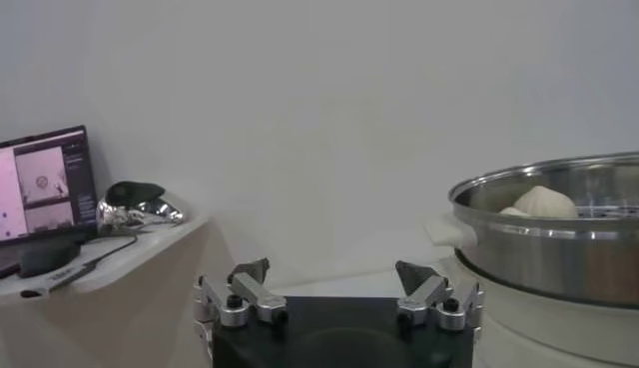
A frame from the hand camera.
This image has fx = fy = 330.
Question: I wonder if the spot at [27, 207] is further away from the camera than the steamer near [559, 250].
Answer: Yes.

